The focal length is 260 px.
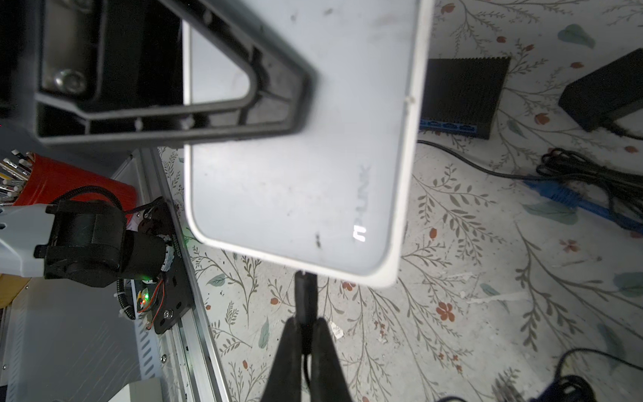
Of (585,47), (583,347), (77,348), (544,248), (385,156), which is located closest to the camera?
(385,156)

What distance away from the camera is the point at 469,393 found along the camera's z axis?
0.678ft

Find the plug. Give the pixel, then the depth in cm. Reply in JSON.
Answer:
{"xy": [306, 291], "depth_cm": 9.5}

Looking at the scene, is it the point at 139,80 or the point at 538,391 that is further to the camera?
the point at 538,391

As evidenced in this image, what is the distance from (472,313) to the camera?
0.720 feet

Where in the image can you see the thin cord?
(306, 372)

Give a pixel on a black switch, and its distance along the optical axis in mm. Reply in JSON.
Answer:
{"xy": [465, 94], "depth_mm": 244}

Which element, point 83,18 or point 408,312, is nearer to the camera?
point 83,18

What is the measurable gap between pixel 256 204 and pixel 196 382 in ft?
1.11

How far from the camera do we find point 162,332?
351 mm

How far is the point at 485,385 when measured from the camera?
20.4cm

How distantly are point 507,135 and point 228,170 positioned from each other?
0.27 metres

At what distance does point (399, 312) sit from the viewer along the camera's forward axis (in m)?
0.24

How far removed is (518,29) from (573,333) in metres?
0.27

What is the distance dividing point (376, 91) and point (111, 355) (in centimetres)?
53.0

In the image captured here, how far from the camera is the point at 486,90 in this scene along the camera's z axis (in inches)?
9.29

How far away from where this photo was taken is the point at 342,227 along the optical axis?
71 millimetres

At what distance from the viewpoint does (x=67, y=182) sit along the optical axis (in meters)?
0.39

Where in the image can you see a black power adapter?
(618, 87)

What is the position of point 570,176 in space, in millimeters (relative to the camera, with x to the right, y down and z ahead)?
(193, -19, 209)

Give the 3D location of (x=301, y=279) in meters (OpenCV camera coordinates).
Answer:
(-0.008, 0.027, 0.097)
